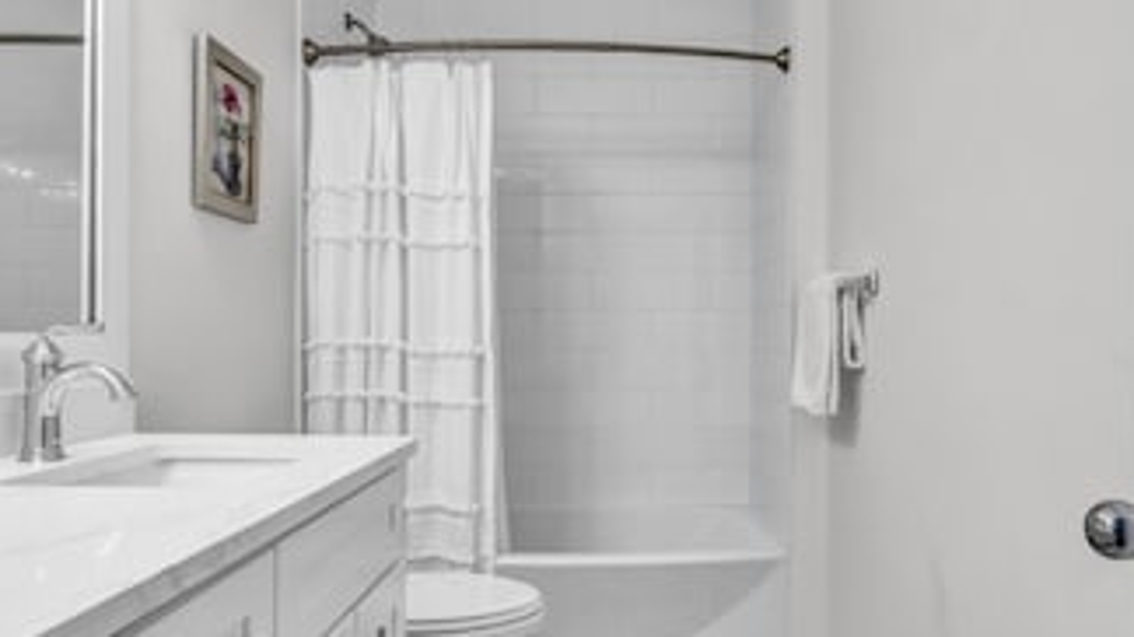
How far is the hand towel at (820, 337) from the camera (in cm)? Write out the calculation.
Edge pixels: (825, 272), (814, 417)
Actual size ≈ 33.7 cm
Size in pixels = √((825 - 814)² + (417 - 272)²) = 145 px
Focal length ≈ 950 px
Depth = focal length × actual size / size in pixels = 950 × 33.7 / 145 = 220.8 cm
